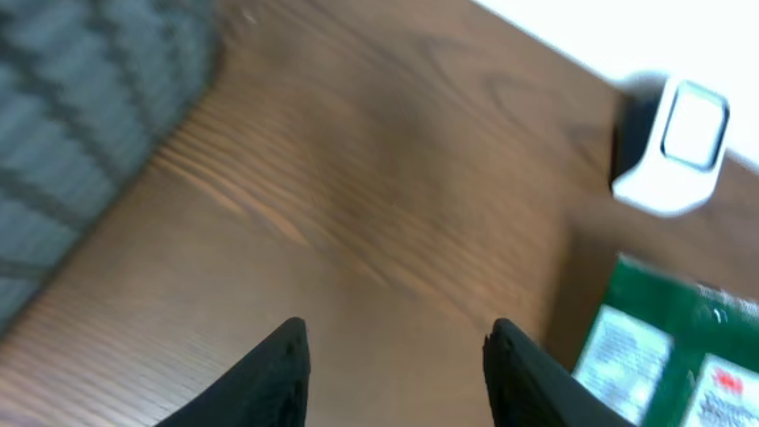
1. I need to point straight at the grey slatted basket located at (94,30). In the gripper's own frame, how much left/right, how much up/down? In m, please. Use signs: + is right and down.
[-0.123, -0.054]
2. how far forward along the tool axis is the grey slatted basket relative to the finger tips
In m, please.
0.114
